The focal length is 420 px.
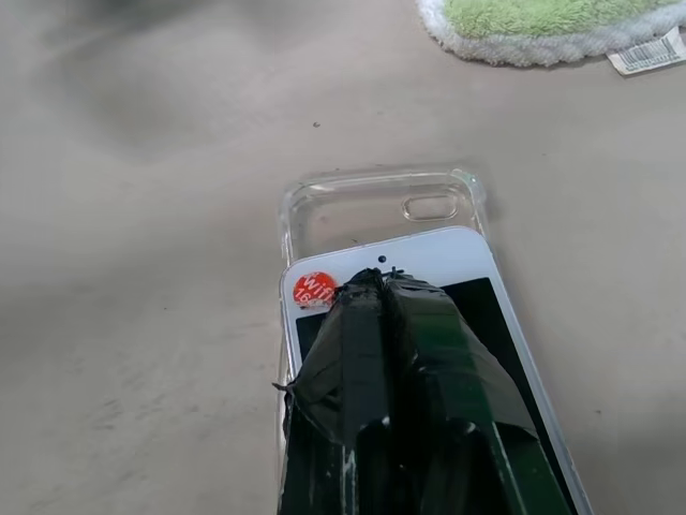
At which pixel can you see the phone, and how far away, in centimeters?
(430,263), 10.5 centimeters

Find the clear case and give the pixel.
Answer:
[375,204]

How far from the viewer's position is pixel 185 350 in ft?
0.37

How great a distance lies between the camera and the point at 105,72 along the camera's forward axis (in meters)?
0.15

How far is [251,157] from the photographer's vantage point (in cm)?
13.5

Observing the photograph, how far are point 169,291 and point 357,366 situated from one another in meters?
0.07

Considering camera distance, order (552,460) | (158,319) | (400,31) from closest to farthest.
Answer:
(552,460)
(158,319)
(400,31)

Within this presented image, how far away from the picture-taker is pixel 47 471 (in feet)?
0.34

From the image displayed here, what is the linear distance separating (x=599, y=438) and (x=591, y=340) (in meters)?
0.02

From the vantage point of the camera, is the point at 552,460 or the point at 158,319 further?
the point at 158,319

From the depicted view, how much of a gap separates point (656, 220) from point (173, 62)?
16.2cm

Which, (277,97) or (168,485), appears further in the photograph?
(277,97)

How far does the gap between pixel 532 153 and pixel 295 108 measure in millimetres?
75

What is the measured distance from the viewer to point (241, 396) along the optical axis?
4.22 inches

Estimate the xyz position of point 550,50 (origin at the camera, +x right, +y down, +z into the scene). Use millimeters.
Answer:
(67, -65, 132)

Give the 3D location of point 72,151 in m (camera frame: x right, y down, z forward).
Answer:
(-0.088, -0.035, 0.139)

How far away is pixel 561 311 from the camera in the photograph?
106mm

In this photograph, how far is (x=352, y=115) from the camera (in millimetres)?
137

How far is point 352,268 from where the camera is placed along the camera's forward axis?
106mm
